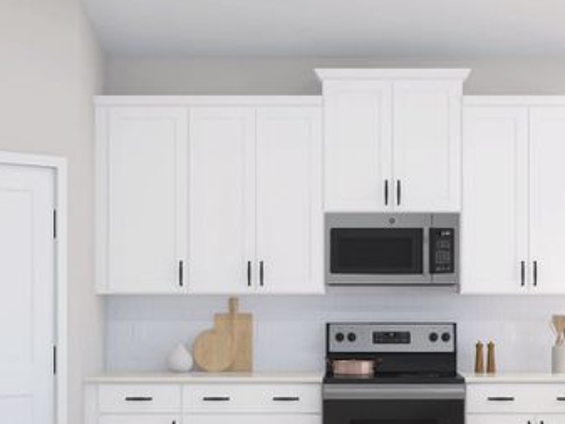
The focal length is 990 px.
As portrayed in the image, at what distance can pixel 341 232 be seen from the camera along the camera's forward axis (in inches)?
235

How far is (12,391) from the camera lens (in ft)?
17.7

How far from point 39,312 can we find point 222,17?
6.51 feet

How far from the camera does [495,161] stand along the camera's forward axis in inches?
233

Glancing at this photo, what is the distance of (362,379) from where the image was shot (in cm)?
565

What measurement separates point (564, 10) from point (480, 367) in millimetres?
2175

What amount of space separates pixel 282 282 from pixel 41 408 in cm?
156

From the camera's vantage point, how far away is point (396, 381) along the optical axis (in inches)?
220

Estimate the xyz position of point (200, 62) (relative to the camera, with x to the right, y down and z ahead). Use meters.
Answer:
(-0.51, -0.94, 6.56)

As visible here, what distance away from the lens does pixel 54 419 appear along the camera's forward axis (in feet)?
18.2

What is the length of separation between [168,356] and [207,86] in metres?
1.74

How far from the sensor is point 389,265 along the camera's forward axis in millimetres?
5931

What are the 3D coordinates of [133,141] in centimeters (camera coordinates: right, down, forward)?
(-88, -41, 613)

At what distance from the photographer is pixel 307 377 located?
5681 mm

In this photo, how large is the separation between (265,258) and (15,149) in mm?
1535

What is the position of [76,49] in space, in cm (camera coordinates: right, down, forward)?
(-116, -91, 587)

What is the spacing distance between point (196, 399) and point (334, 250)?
47.2 inches

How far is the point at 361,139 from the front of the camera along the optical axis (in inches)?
235
